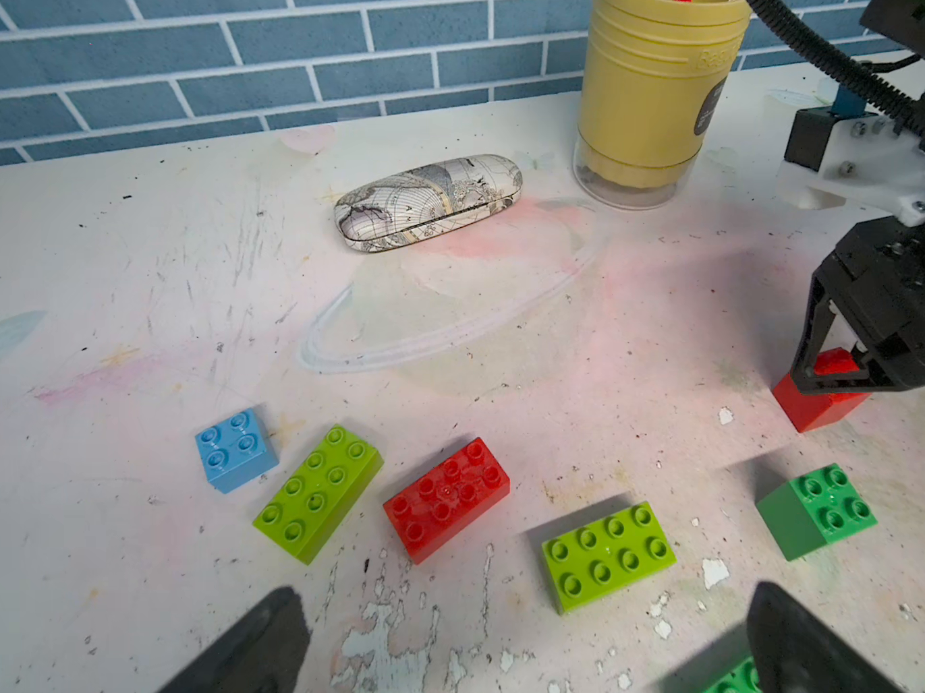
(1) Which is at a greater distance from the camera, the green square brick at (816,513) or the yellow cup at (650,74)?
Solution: yellow cup
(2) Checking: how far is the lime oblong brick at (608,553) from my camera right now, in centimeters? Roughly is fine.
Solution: 24
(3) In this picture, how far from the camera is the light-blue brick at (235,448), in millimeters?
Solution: 261
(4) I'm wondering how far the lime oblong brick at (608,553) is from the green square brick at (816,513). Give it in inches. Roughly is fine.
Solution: 4
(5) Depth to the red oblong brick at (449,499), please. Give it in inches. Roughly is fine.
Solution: 10
